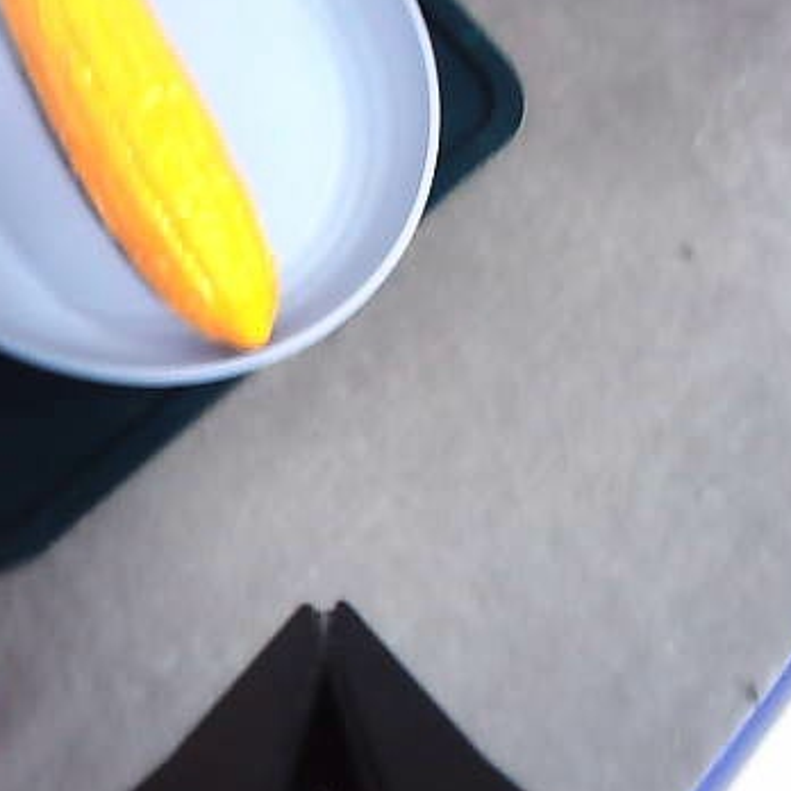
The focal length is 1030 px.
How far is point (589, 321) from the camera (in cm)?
39.1
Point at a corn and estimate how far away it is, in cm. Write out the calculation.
Position in the image: (130, 119)
Edges: (78, 176), (208, 107)
Size in the image = sqrt((208 - 78)^2 + (176 - 107)^2) = 147 px
Actual size: about 4.7 cm
Distance from the camera = focal length * actual size / size in the image = 1030 * 4.7 / 147 = 32.9 cm
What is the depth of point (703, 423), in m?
0.393
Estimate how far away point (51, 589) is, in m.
0.321
